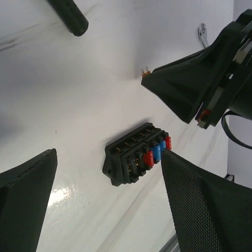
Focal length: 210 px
Measure the sideways offset of the box at (136, 155) from the jaws. Use cm. Count left as positive.

-3.8

Along the gripper's axis, how far is the box at (136, 155) ahead of the jaws? Use cm.

4.5

